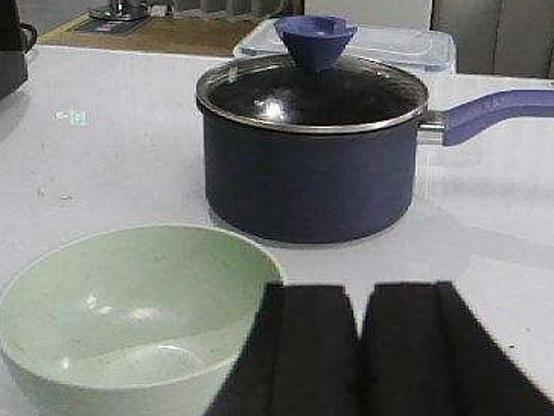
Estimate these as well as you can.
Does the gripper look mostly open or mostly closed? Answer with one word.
Closed
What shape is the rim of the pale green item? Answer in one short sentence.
Its rim is round.
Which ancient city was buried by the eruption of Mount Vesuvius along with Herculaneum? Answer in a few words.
Pompeii
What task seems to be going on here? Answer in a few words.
Handling kitchenware on a table
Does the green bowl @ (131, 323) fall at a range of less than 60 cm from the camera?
Yes
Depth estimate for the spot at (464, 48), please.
155.5 cm
